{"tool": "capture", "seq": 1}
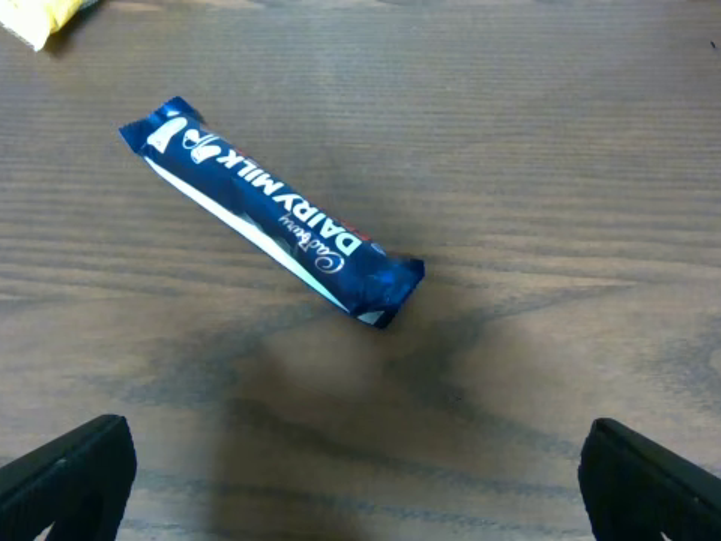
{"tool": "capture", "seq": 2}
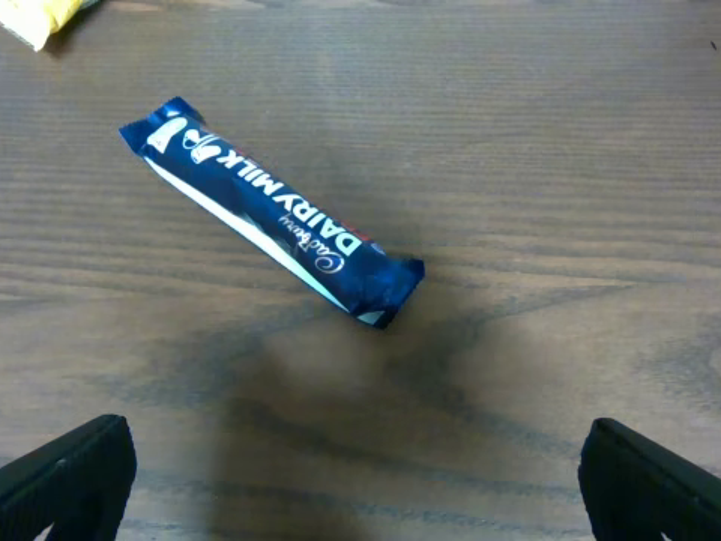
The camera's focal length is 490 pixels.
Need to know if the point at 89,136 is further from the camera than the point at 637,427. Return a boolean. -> true
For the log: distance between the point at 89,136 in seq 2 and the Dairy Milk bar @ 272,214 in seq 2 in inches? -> 4.7
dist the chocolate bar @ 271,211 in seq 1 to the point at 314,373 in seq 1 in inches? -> 2.7
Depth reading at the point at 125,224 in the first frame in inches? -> 8.8
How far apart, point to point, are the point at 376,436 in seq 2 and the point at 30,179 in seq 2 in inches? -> 8.0
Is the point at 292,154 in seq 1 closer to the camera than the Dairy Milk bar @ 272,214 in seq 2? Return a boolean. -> false
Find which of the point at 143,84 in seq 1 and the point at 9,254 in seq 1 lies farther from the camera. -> point at 143,84 in seq 1
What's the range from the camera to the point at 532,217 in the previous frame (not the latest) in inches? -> 9.0
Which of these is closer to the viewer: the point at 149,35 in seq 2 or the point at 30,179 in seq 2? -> point at 30,179 in seq 2
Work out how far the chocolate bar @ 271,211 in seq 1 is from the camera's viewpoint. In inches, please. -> 7.9
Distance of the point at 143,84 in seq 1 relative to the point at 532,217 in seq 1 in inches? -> 8.3
